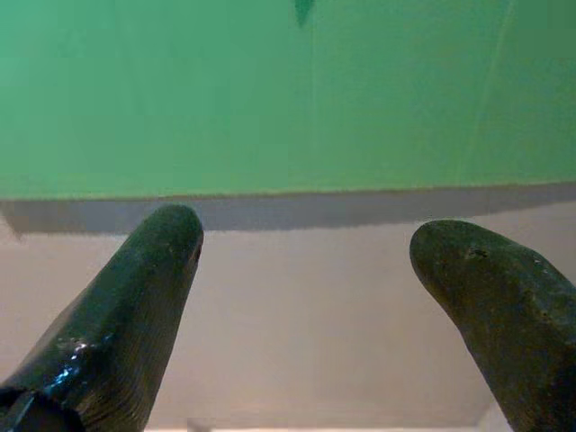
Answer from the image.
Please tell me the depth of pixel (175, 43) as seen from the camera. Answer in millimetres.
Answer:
approximately 236 mm
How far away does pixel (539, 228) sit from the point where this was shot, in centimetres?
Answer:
approximately 34.5 cm
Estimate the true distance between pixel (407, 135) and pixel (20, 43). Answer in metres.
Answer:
approximately 0.271 m
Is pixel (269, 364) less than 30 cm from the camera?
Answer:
no
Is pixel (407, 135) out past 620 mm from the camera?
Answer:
no
